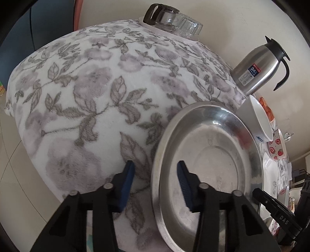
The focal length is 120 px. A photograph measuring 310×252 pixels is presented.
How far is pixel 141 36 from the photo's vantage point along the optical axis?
0.841 ft

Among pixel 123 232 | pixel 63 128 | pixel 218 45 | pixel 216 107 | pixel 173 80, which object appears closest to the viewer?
pixel 123 232

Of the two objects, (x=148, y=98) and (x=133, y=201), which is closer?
(x=133, y=201)

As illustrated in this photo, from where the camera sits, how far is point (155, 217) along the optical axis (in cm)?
8.2

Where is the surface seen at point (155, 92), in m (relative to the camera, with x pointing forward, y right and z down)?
(0.177, 0.001, -0.063)

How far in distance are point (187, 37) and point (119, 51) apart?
31.6 centimetres

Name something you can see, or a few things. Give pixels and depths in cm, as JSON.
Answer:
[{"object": "counter", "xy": [93, 93], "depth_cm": 14.3}]

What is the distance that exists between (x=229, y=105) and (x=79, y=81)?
315mm

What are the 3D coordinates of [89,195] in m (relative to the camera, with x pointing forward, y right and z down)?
(0.067, -0.047, 0.045)

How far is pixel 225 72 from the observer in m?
0.34

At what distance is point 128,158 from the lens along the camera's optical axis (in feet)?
0.42

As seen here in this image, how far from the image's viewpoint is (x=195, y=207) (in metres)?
0.06

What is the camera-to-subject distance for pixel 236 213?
45 mm

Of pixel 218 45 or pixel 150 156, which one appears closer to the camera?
pixel 150 156

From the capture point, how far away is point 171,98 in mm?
183

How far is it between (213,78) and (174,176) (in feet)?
0.81

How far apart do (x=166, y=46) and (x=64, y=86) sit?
0.27m

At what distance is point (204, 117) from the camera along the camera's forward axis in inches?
6.75
